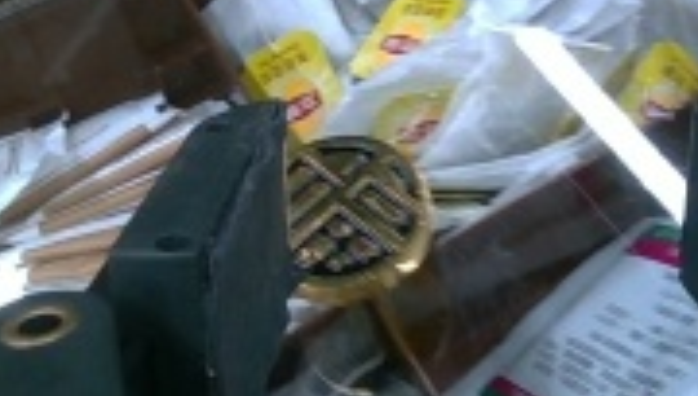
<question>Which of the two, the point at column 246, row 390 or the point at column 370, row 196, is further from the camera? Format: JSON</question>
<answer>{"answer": "point at column 370, row 196"}</answer>
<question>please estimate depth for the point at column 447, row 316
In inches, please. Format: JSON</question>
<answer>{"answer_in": 7.6}</answer>
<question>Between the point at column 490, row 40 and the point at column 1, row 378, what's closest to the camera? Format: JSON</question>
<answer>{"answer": "point at column 1, row 378"}</answer>
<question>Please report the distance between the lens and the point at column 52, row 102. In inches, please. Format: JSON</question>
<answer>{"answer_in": 10.4}</answer>
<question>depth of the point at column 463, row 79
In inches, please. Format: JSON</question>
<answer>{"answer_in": 8.1}</answer>
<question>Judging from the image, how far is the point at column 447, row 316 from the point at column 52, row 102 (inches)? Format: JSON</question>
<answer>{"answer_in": 5.7}</answer>
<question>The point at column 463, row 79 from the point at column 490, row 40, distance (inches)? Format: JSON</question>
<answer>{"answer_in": 0.5}</answer>
